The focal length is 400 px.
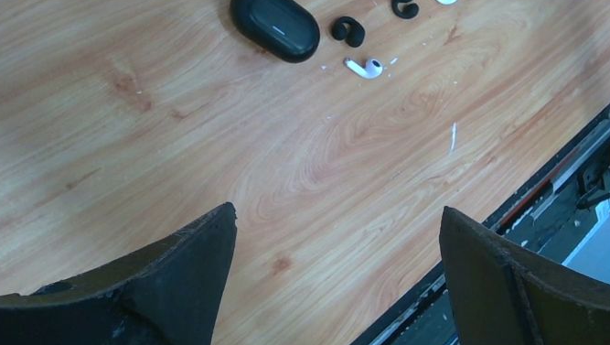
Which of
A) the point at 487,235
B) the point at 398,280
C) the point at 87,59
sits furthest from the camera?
the point at 398,280

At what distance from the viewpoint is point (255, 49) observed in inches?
11.29

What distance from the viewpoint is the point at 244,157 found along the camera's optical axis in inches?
11.71

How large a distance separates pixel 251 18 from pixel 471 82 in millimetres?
240

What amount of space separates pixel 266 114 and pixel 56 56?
0.433 ft

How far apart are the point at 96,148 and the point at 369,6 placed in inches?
9.01

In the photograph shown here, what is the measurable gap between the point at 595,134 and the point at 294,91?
45.5cm

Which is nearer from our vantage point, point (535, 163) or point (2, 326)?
point (2, 326)

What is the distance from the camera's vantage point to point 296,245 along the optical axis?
0.329 meters

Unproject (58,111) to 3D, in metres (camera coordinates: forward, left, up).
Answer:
(0.243, 0.144, 0.036)

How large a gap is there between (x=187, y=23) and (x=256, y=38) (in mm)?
45

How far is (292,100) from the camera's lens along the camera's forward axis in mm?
306

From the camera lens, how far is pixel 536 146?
0.452 metres

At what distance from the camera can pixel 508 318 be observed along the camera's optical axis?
8.5 centimetres

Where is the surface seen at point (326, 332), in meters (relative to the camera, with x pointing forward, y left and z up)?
(0.358, -0.020, -0.145)

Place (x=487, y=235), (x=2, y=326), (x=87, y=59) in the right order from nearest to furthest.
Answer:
1. (x=2, y=326)
2. (x=487, y=235)
3. (x=87, y=59)

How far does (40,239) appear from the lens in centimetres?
25.1

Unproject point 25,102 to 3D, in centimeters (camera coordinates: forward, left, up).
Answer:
(23.6, 15.8, 4.0)

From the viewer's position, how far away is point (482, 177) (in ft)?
1.367

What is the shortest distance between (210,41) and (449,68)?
225mm

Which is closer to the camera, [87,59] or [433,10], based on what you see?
[87,59]

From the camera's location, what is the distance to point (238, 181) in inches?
11.74

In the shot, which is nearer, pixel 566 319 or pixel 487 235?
pixel 566 319
